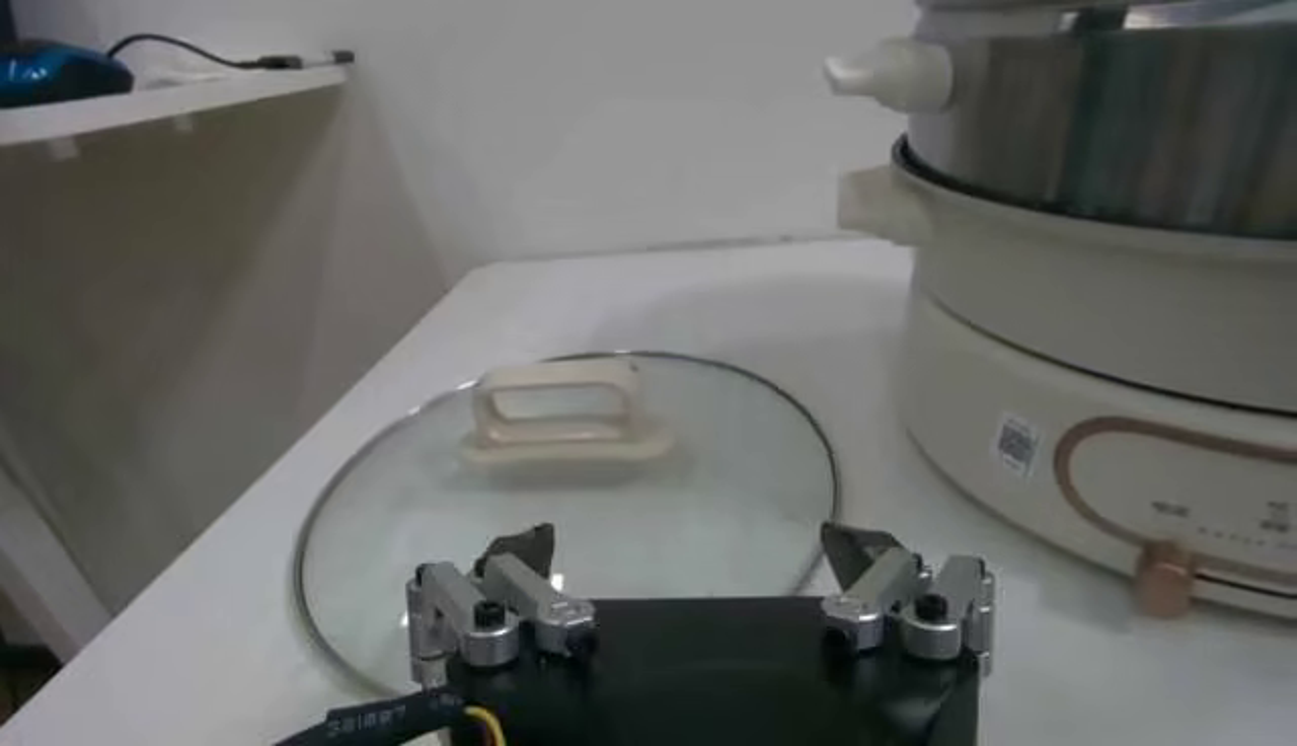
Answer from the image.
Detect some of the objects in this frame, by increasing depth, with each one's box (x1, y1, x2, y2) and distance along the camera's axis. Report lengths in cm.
1. metal steamer pot: [827, 0, 1297, 239]; 18.6 cm
2. white electric cooker: [827, 0, 1297, 616]; 21.0 cm
3. glass pot lid: [294, 353, 839, 693]; 36.0 cm
4. white wall shelf: [0, 67, 347, 158]; 38.6 cm
5. blue computer mouse: [0, 41, 134, 107]; 44.9 cm

